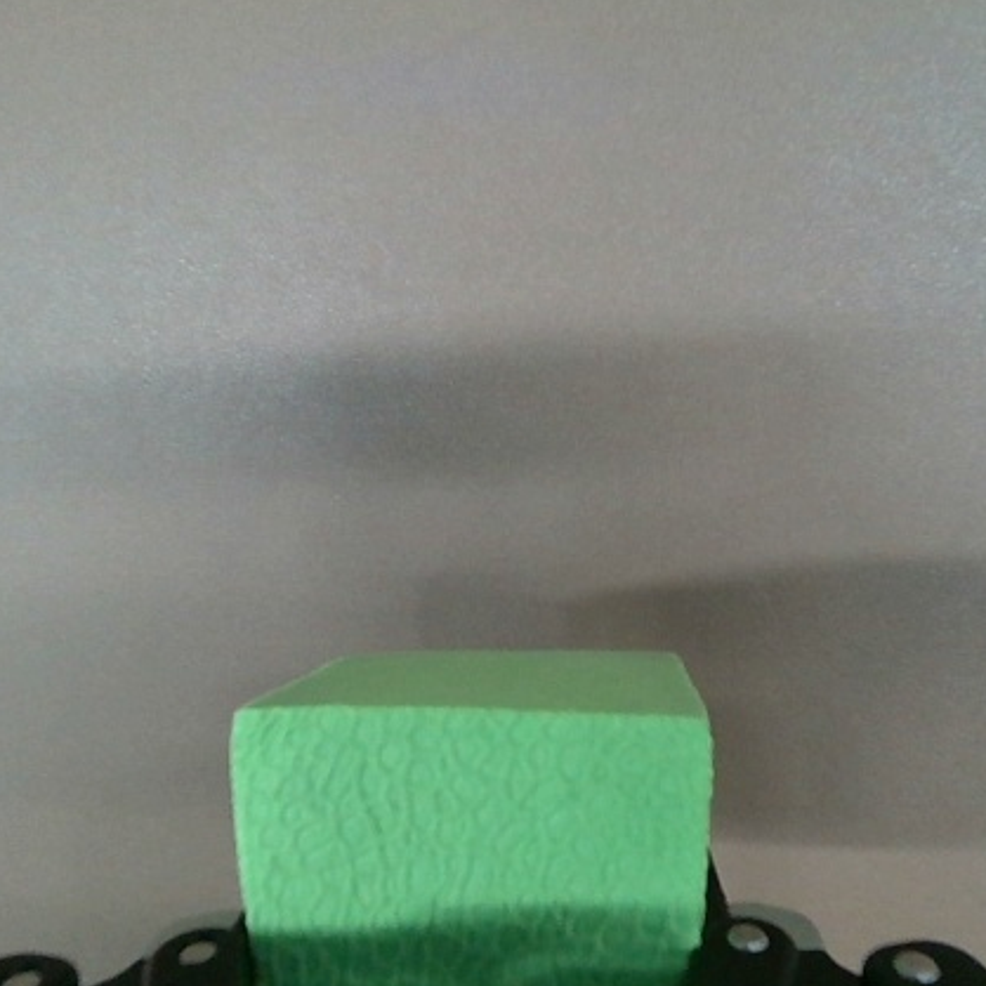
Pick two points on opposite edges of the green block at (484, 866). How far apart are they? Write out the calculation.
True size ≈ 5.8 cm
Opposite edges: (241, 866), (706, 866)
Size in pixels = 706 − 241 = 465 px
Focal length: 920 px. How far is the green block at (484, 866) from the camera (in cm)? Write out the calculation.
Distance = focal length × true size / size in pixels = 920 × 5.8 / 465 = 11.5 cm
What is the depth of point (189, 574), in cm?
23.7
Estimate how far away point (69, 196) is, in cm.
22.2
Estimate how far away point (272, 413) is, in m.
0.222
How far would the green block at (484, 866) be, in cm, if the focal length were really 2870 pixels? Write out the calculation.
Distance = focal length × true size / size in pixels = 2870 × 5.8 / 465 = 35.8 cm
